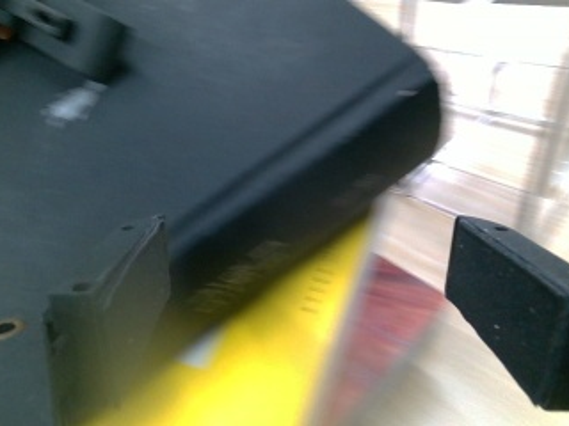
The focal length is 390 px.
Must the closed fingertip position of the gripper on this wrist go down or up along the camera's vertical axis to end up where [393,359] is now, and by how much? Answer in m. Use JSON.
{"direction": "down", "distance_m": 0.043}

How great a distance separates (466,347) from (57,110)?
0.666ft

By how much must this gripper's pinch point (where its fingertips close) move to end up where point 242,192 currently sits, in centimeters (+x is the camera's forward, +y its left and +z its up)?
(0.8, 1.9, 1.3)

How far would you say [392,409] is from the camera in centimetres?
16.8

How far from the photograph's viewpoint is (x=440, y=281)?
0.683 feet

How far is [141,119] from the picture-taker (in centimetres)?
13.8

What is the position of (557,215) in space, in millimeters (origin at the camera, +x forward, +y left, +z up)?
(223, -155, -2)

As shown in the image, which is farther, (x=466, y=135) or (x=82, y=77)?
(x=466, y=135)

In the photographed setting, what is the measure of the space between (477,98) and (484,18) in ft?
0.564

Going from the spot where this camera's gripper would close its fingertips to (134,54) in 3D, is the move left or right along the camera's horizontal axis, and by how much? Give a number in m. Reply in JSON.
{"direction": "left", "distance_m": 0.065}

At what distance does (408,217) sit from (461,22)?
31.1cm

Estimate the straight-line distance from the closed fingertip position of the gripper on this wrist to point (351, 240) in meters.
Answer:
0.045

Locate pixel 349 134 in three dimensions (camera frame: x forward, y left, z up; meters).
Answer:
(0.125, -0.021, 0.026)

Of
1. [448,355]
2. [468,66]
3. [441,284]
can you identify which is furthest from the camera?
[468,66]

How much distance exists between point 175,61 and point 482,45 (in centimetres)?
35.5

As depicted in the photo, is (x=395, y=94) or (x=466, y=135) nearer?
(x=395, y=94)

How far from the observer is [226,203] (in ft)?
0.393

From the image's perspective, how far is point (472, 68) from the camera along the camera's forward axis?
0.359 metres

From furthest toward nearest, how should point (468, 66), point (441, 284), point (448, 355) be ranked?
point (468, 66)
point (441, 284)
point (448, 355)

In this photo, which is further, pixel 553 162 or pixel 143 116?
pixel 553 162

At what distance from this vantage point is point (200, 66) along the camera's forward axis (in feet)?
0.470

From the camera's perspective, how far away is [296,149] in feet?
0.406

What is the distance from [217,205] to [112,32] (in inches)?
3.02

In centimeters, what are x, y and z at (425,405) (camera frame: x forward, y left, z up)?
(16.6, -6.0, -8.2)

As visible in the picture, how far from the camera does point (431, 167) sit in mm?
273

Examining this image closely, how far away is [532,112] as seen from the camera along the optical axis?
29.5 centimetres

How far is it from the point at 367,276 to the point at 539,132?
0.210 m
